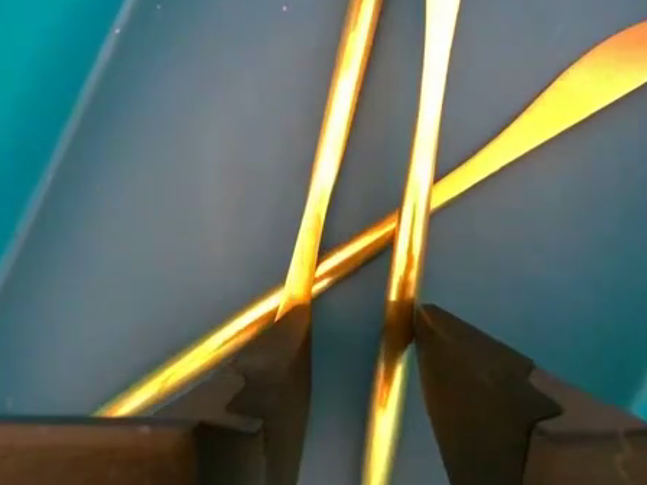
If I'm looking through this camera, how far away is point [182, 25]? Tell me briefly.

Roughly 124 millimeters.

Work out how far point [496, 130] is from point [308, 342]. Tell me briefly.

Straight line: 75 millimeters.

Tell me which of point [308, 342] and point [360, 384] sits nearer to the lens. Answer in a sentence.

It's point [308, 342].

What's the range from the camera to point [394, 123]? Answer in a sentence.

It's about 122 millimeters away.

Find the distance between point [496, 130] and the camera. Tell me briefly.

Roughly 122 millimeters from the viewpoint.

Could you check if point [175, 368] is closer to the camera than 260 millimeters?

yes

